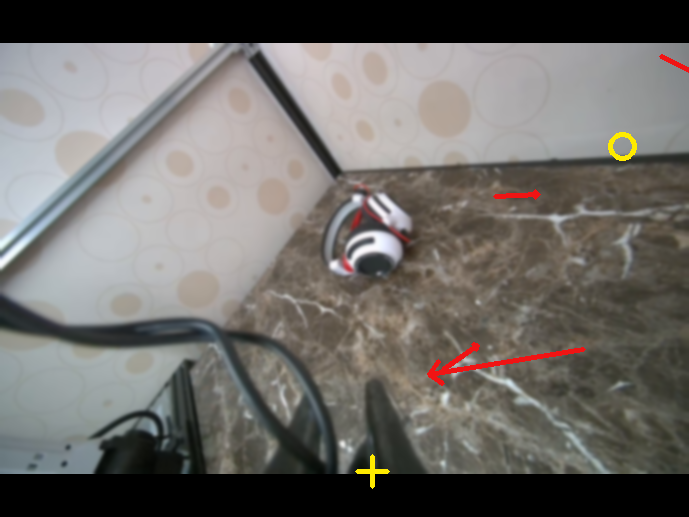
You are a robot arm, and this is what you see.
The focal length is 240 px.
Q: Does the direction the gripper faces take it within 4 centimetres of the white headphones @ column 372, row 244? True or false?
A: False.
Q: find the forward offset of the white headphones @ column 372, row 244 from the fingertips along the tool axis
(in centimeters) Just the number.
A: 28.3
